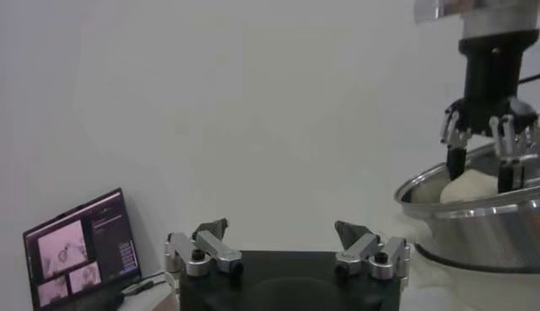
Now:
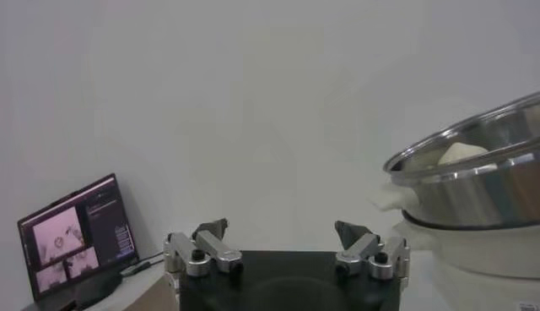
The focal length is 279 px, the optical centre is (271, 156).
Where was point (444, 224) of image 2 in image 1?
[459, 261]
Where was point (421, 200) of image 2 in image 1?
[434, 235]
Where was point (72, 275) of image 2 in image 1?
[74, 290]
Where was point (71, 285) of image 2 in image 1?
[72, 300]
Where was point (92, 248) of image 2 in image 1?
[95, 263]
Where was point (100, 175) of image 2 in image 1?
[106, 189]
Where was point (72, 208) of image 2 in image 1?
[78, 221]
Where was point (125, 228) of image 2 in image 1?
[129, 244]
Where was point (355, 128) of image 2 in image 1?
[364, 150]
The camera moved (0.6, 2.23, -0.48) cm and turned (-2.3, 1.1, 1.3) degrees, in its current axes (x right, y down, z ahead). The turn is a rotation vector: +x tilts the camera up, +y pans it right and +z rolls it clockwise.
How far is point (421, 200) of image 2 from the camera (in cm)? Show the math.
Same point in image 1: (434, 235)
Lens distortion: small
Without the rotation = (434, 235) rotated by (2.3, -1.1, -1.3) degrees = (427, 219)
Parallax in y = 219 - 200 = 19 px
Pixels from centre = 219 - 156 = 63 px
Depth = (focal length * move down - pixels from centre * move ahead) / parallax = (279 * 2.23 - 63 * (-0.48)) / 19 = (622.17 - (-30.24)) / 19 = 652.41 / 19 = 34.3 cm
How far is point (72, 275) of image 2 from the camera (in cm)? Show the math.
Same point in image 1: (74, 290)
Lens distortion: small
Without the rotation = (74, 290) rotated by (2.3, -1.1, -1.3) degrees = (73, 283)
Parallax in y = 283 - 275 = 8 px, too small to triangulate
Depth by eye ≈ 85.3 cm
